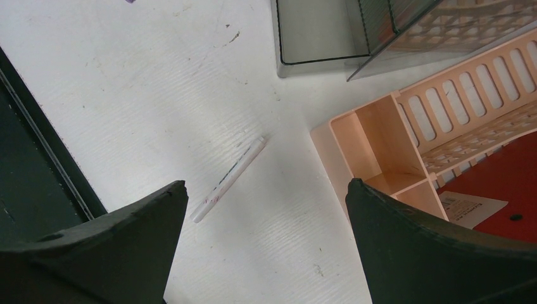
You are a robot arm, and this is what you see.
Q1. How much more forward travel do the fingers need to be level with the white marker near 256,147 in centimetres? Round it. Leave out the unit.
A1. 13

